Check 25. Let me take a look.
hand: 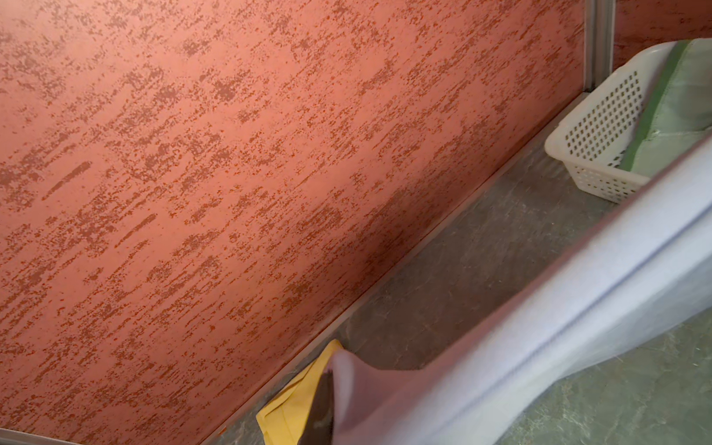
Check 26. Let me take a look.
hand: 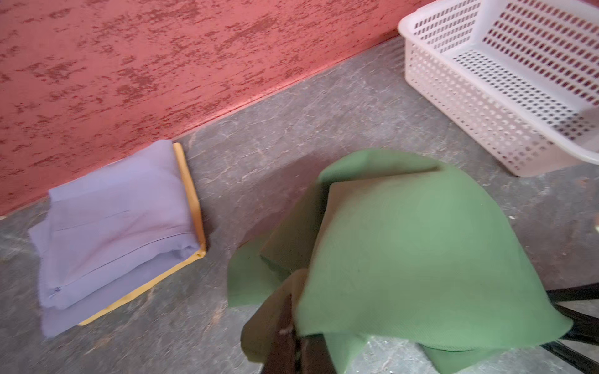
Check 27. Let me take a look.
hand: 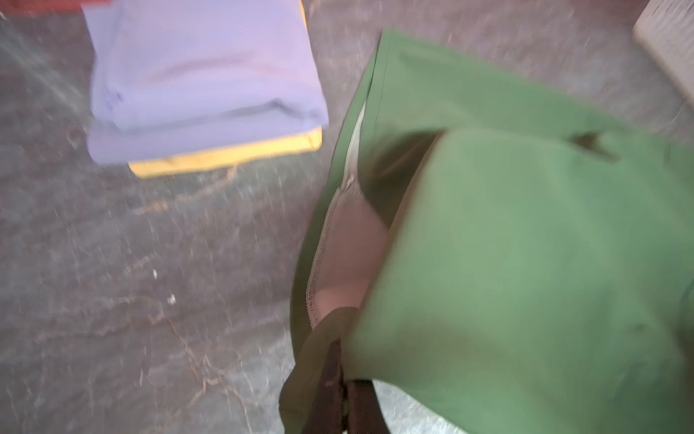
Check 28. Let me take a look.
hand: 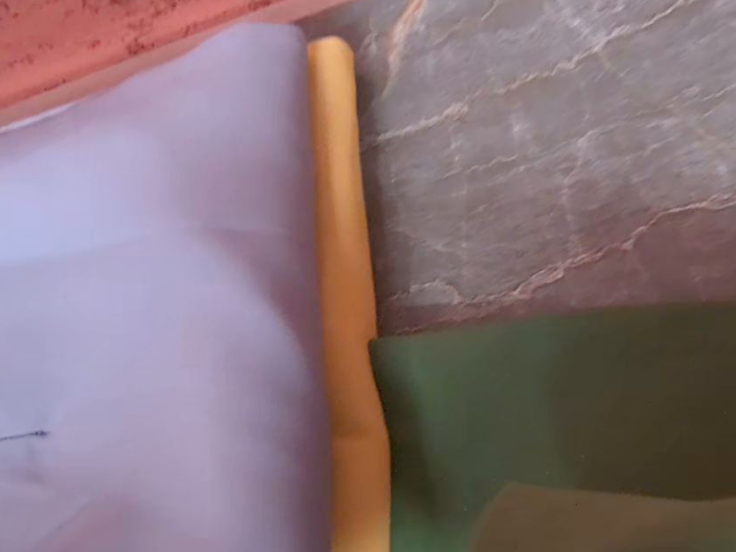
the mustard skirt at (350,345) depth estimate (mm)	192
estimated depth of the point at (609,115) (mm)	192
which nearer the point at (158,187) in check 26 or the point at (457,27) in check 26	point at (158,187) in check 26
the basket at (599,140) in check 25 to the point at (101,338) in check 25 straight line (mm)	848
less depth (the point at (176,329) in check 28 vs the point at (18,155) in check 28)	point at (176,329) in check 28
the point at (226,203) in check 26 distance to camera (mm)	376
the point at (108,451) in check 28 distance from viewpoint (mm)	177
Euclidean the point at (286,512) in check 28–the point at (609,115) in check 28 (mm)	152
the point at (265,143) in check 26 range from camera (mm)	429
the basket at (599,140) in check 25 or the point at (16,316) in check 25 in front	point at (16,316) in check 25
